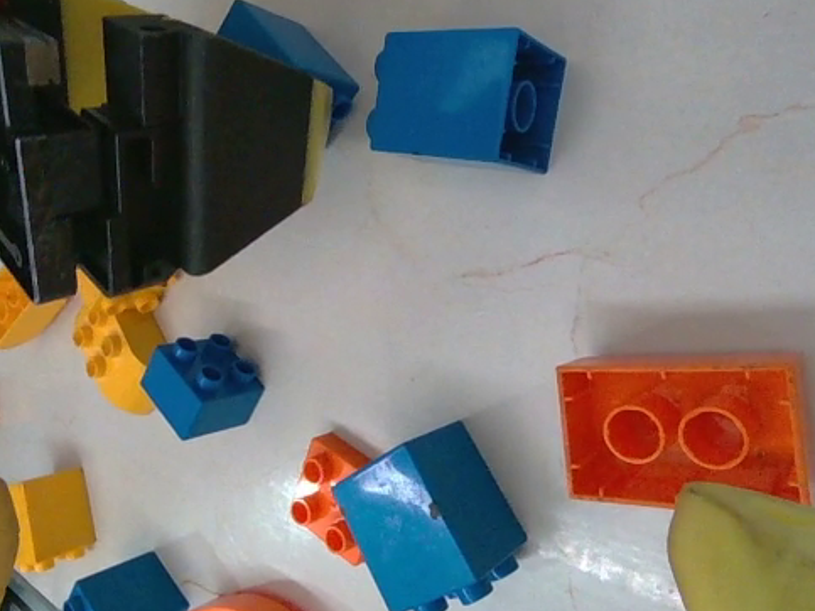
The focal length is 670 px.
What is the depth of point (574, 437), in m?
0.16
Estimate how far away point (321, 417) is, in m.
0.23
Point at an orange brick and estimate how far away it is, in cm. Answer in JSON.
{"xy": [653, 426], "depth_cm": 14.9}
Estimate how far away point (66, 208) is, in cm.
14.5
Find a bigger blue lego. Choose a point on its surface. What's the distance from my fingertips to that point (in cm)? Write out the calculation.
Where the fingertips would meet: pixel (343, 512), depth ≈ 9.4 cm
Bigger blue lego: pixel (436, 529), depth ≈ 17.0 cm
Ahead = object depth − fingertip depth = 17.0 − 9.4 = 7.6 cm
Right of the fingertips ≈ 2.5 cm
Down from the fingertips ≈ 3.2 cm
Straight-line distance = √(ahead² + right² + down²) = √(7.6² + 2.5² + 3.2²) = 8.6 cm
